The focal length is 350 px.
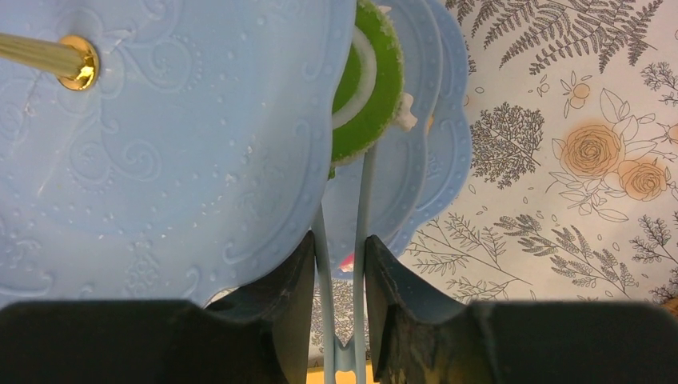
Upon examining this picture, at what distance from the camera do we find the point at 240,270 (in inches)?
3.43

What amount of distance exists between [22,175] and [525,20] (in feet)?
0.966

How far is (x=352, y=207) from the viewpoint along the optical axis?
0.168 meters

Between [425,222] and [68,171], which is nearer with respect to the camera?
[68,171]

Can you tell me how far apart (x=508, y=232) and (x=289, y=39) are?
0.247 metres

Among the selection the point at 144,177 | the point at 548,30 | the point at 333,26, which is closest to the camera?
the point at 333,26

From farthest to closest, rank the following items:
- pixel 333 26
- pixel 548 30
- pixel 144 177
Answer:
pixel 548 30
pixel 144 177
pixel 333 26

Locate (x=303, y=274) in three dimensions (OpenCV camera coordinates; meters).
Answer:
(-0.011, 0.023, 0.100)

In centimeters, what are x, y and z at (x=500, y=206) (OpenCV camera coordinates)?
(12.2, 0.8, 26.7)

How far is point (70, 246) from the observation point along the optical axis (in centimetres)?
10.4

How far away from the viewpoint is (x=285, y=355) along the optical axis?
70mm

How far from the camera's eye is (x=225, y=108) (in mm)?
84

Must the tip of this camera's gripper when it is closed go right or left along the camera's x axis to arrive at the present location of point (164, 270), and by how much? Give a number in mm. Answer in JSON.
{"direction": "left", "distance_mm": 49}

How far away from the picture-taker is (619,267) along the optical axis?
0.256 m

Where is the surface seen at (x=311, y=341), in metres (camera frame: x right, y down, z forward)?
(-0.028, 0.133, 0.317)

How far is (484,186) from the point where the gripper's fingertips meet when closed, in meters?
0.165

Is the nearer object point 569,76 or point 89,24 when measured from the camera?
point 89,24

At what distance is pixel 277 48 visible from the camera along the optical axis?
3.05 inches

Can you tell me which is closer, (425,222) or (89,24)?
(89,24)

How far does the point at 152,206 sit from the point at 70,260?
0.034m

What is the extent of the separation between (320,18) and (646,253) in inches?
11.79

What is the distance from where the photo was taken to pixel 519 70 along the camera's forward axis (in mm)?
252

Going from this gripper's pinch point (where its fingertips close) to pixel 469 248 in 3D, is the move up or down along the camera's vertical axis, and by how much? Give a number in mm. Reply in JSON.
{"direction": "down", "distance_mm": 24}

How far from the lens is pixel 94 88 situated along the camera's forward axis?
91 mm

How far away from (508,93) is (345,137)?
20.2 centimetres

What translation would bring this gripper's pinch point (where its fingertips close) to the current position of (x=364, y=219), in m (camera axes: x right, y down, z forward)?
(0.011, -0.008, 0.002)

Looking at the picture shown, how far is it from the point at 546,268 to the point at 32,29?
315 millimetres
